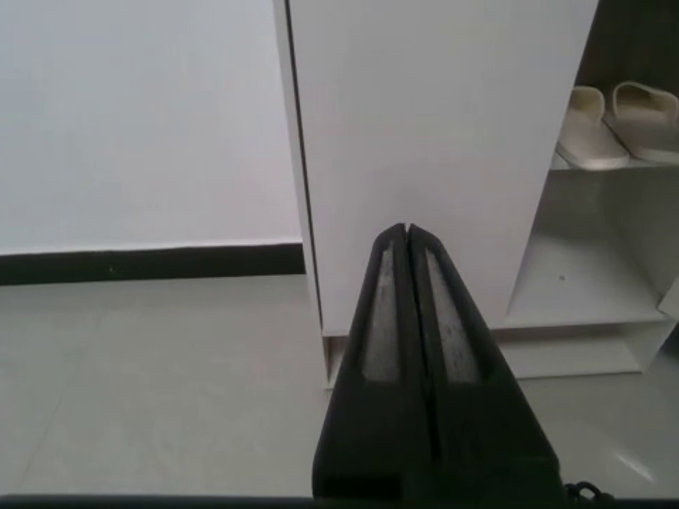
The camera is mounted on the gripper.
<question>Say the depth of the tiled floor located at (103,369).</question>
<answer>34.5 in from the camera.</answer>
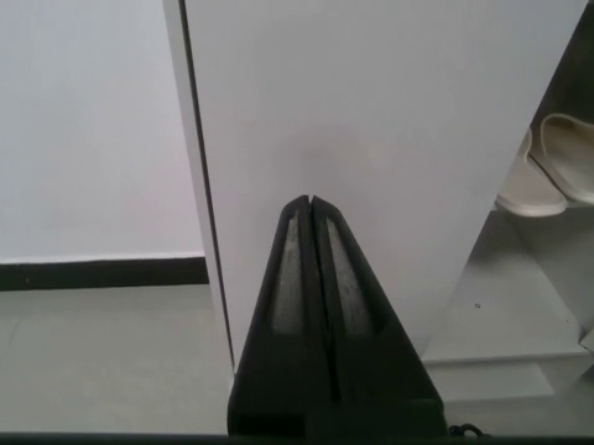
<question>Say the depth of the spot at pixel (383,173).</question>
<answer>14.2 in from the camera.</answer>
